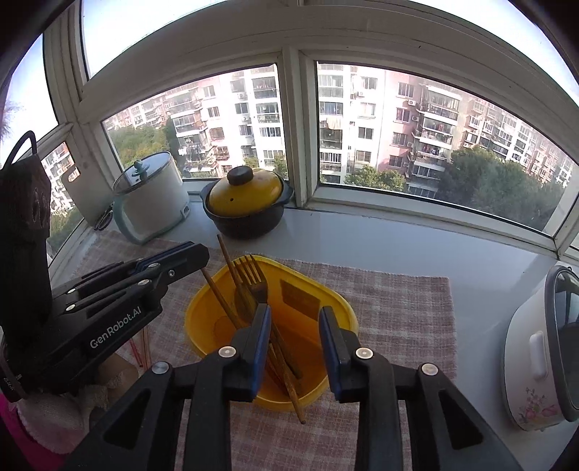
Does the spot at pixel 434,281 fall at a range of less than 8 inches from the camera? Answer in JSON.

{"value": false}

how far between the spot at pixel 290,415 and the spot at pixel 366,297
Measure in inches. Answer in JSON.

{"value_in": 8.3}

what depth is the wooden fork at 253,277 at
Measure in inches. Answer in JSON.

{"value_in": 9.1}

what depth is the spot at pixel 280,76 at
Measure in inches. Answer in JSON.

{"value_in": 11.8}

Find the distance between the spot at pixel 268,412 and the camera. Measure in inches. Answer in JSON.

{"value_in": 9.4}

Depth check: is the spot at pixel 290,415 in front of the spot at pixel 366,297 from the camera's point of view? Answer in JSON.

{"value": true}

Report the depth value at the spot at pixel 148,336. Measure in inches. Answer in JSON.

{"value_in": 12.3}

